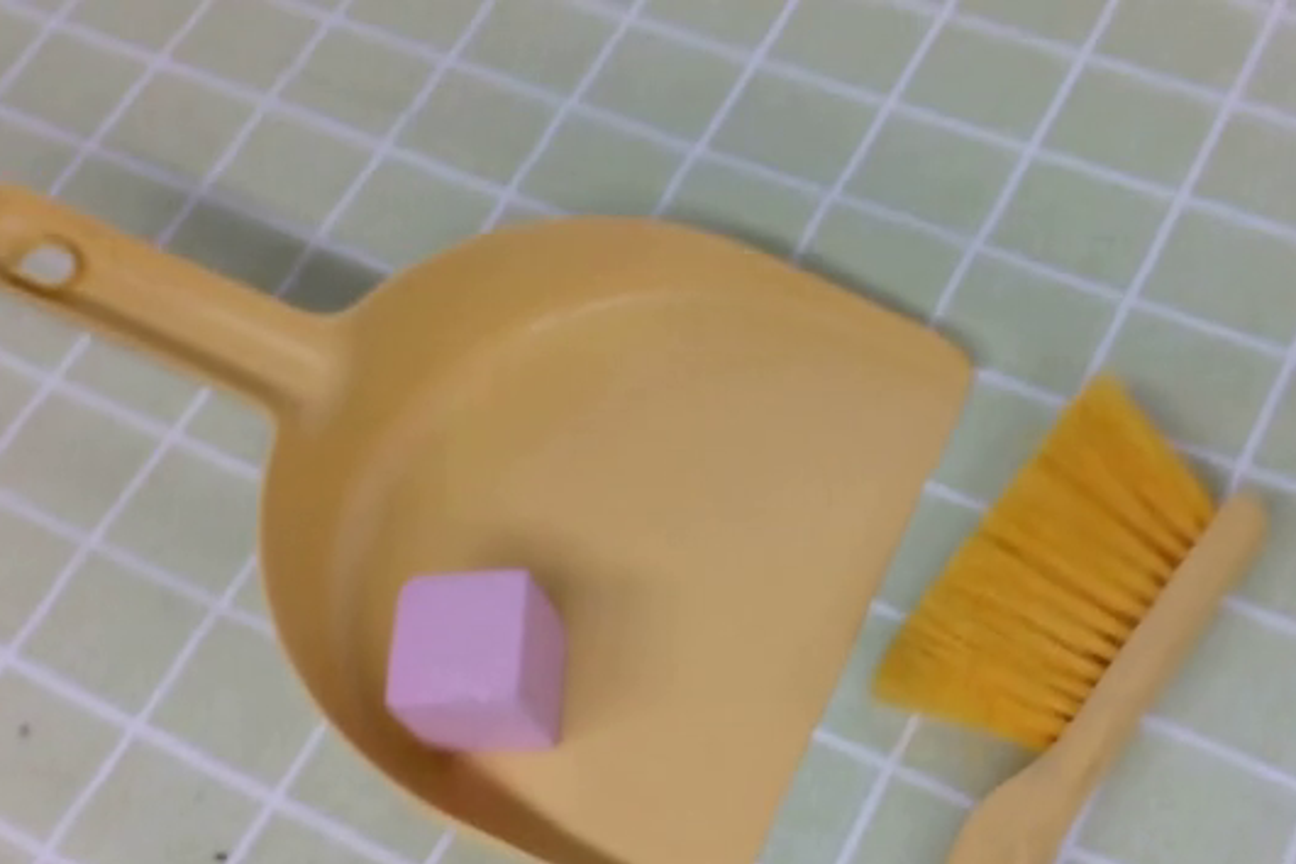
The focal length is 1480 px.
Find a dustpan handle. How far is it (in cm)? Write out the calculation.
Location: (247, 342)
Endpoints: (122, 341), (162, 251)
Apparent size = √((162 − 122)² + (341 − 251)²) = 98 px
Actual size ≈ 2.6 cm
Depth = focal length × actual size / apparent size = 1480 × 2.6 / 98 = 39.3 cm
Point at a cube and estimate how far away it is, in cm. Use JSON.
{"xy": [474, 672], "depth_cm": 35.6}
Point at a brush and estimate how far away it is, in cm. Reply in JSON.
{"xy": [1065, 611], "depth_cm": 38.1}
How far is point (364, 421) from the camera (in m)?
0.41
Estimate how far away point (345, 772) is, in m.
0.40
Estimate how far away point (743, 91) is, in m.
0.47
